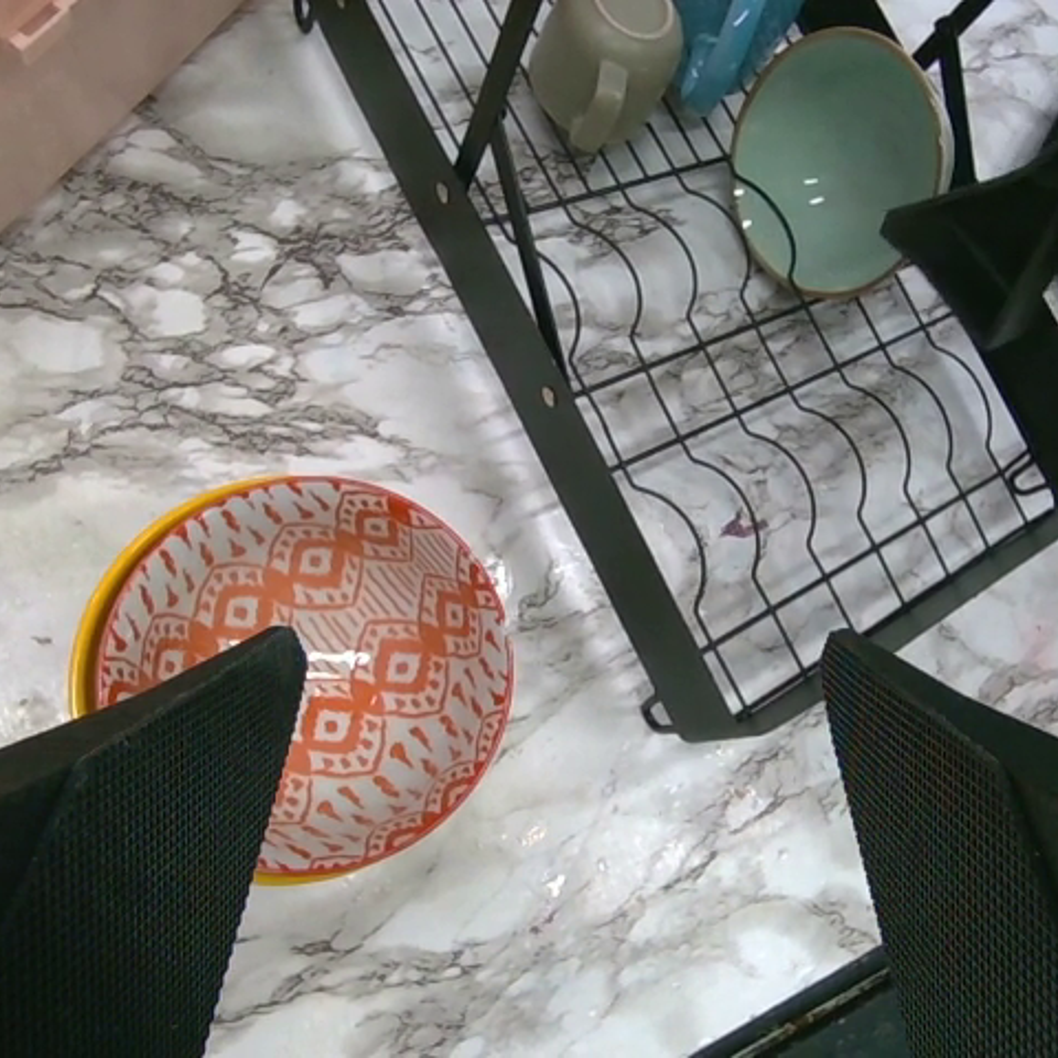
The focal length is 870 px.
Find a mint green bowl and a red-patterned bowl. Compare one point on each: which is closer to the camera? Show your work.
Mint green bowl: at (840, 131), depth ≈ 42.1 cm
Red-patterned bowl: at (384, 594), depth ≈ 30.2 cm
Comparison: 30.2 < 42.1
Closer to the camera: red-patterned bowl
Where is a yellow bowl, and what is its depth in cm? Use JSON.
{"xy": [100, 605], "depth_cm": 24.6}
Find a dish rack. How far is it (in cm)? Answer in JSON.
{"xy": [781, 468], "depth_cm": 44.7}
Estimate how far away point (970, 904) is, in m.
0.09
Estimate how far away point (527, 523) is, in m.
0.39
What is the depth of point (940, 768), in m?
0.10
